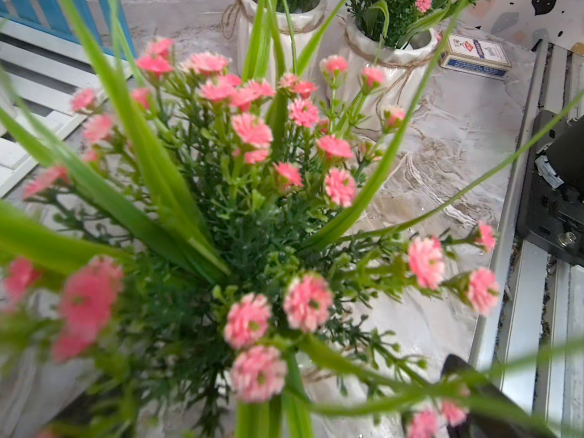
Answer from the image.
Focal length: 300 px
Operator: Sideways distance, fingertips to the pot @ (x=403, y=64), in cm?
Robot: 10.0 centimetres to the right, approximately.
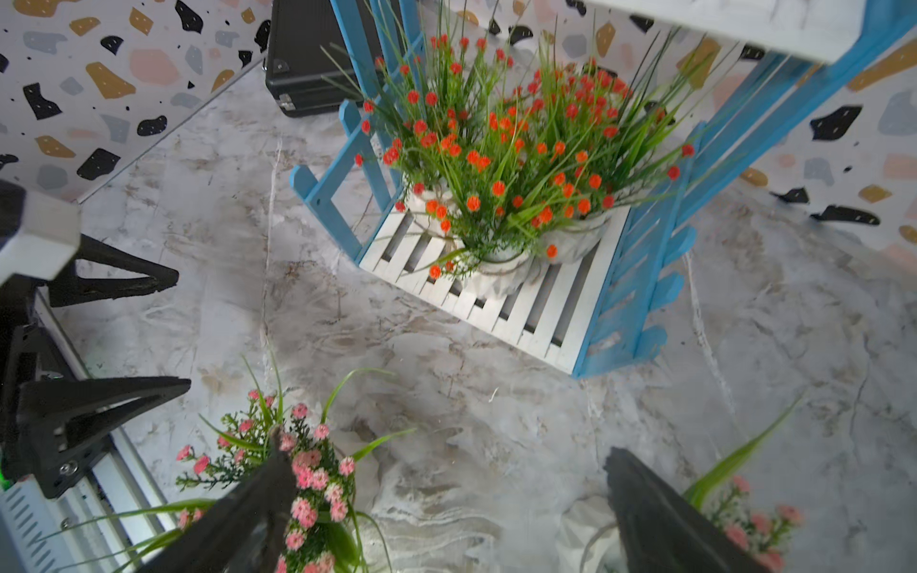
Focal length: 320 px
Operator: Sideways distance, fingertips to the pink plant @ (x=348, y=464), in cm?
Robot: 7.0 centimetres to the left, approximately.
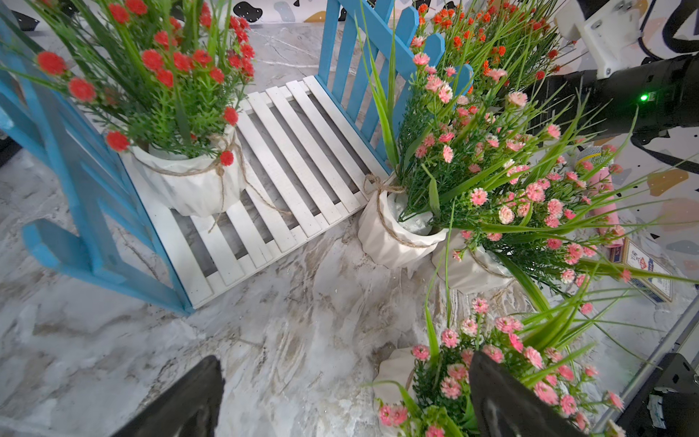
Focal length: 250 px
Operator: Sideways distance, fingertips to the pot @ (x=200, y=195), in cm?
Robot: 13.4 centimetres to the left, approximately.
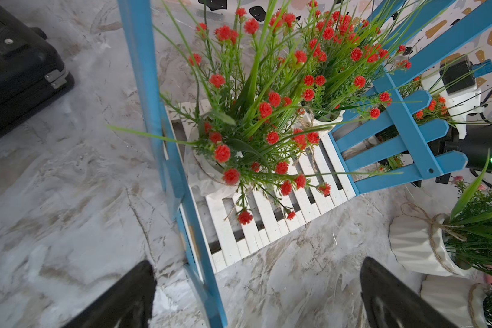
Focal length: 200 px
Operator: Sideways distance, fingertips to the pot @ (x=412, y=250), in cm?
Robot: 25.1 centimetres to the right, approximately.
